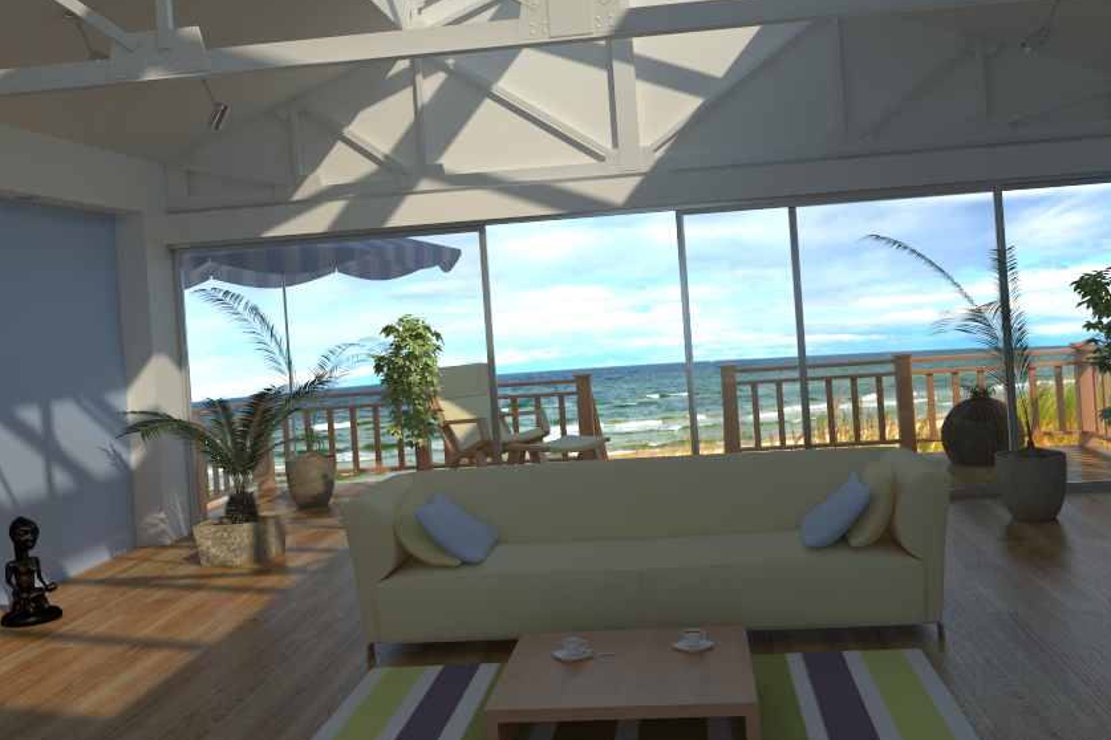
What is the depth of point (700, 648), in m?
3.93
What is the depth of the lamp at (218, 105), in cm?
678.2
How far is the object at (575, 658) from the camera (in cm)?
392.6
